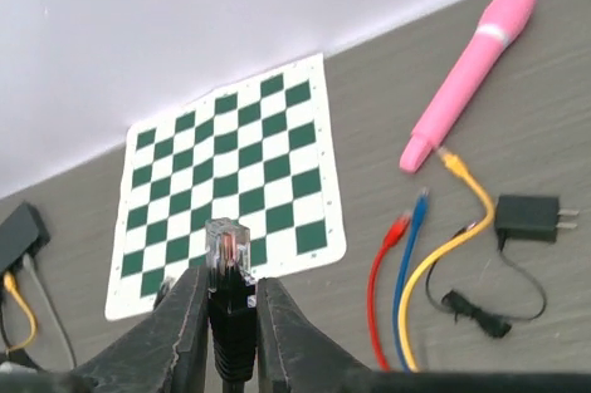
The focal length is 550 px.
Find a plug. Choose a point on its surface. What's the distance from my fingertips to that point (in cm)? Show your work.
Where the fingertips would meet: at (233, 288), depth ≈ 14.9 cm
Plug: at (528, 217), depth ≈ 47.0 cm
Ahead = object depth − fingertip depth = 47.0 − 14.9 = 32.1 cm
Right of the fingertips ≈ 25.0 cm
Down from the fingertips ≈ -2.5 cm
Straight-line distance = √(ahead² + right² + down²) = √(32.1² + 25.0² + (-2.5)²) = 40.8 cm
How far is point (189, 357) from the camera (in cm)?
9.0
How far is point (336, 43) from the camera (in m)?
0.74
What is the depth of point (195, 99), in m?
0.83
